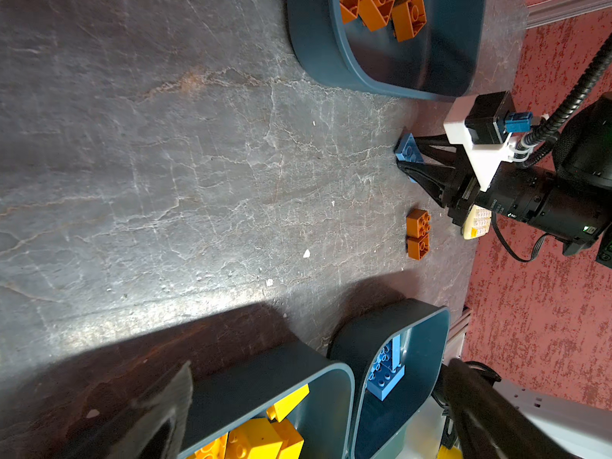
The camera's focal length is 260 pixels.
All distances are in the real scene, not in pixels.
The distance from the spot at pixel (286,277) to the spot at pixel (209,216) is 9.7 cm.
Depth-wise, of the spot at pixel (74,127) and the spot at pixel (286,277), the nearer is the spot at pixel (74,127).
From the spot at pixel (83,102) to the spot at pixel (82,143) it is 2.0 cm.
distance from the spot at pixel (74,127) to the spot at pixel (227,318) is roughly 15.9 cm
Of the spot at pixel (83,102) and the spot at pixel (209,216), the camera is farther from the spot at pixel (209,216).
The distance between the lens and the spot at pixel (160,408) is 7.8 cm.
Between the spot at pixel (227,318) and the spot at pixel (82,143), the one closer to the camera is the spot at pixel (82,143).
